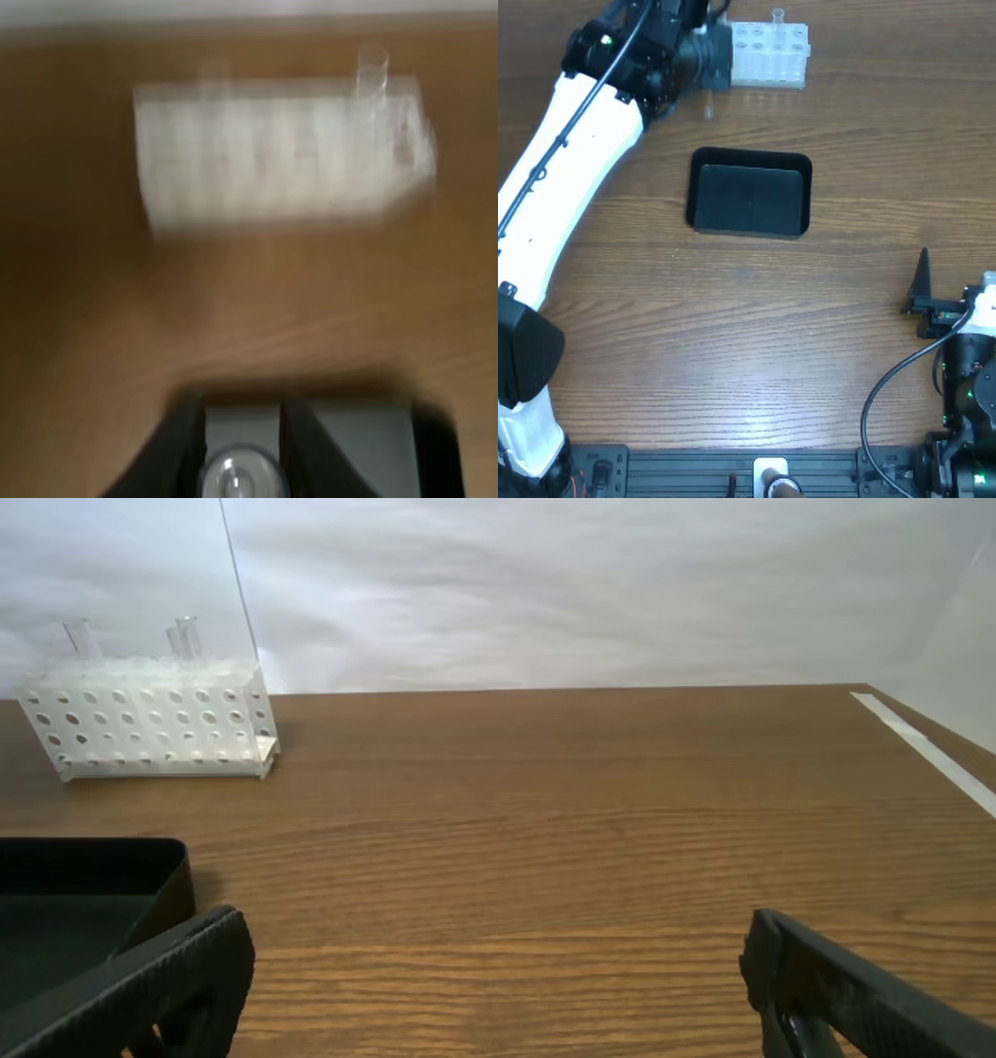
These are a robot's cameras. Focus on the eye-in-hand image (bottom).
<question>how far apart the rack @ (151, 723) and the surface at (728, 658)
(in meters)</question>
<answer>about 0.623 metres</answer>
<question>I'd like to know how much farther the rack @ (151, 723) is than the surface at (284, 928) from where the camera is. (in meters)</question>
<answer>about 0.115 metres</answer>
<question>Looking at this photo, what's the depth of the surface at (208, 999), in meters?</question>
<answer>about 0.087 metres</answer>
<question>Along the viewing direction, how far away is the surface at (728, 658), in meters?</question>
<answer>about 0.629 metres</answer>
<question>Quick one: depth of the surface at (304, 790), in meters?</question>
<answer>about 0.447 metres</answer>
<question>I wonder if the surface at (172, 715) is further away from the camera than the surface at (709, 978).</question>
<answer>yes</answer>
